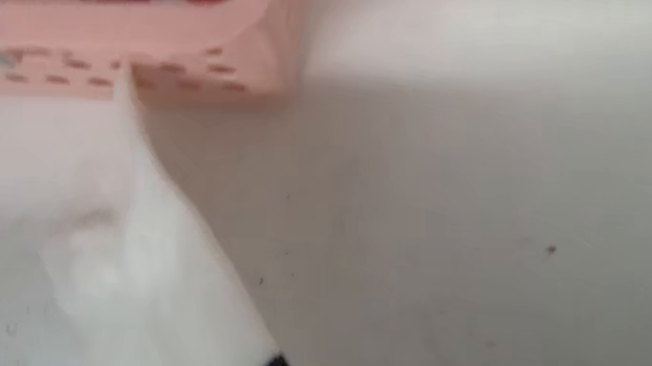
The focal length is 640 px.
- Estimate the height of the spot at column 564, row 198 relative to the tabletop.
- approx. 0 millimetres
